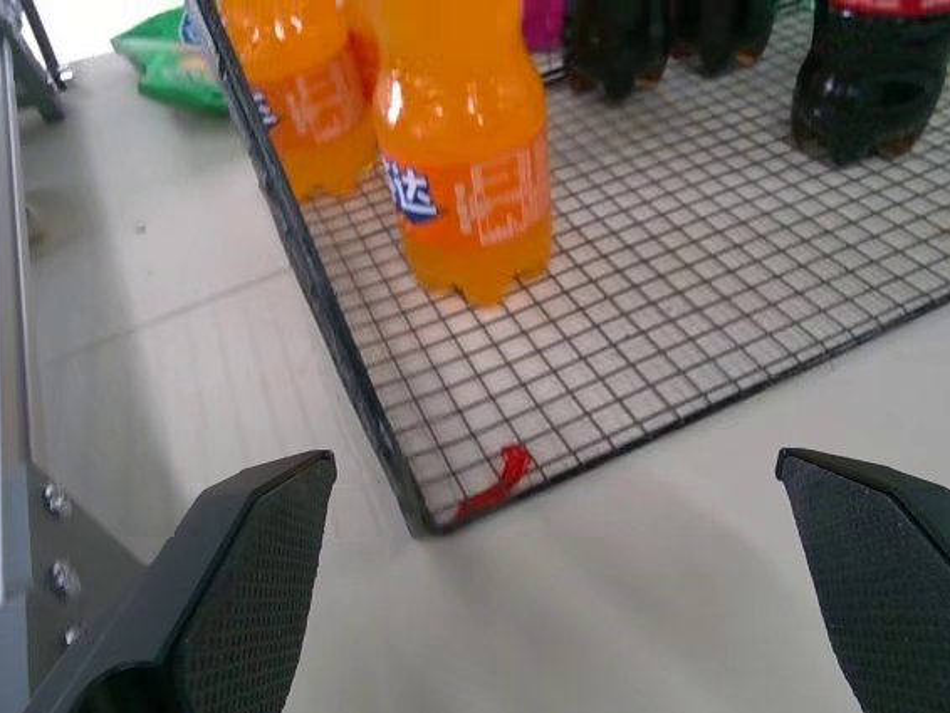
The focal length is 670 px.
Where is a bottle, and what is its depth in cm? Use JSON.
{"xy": [460, 93], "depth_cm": 21.1}
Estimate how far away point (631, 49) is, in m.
0.341
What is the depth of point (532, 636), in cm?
18.1
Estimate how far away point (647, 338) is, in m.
0.251
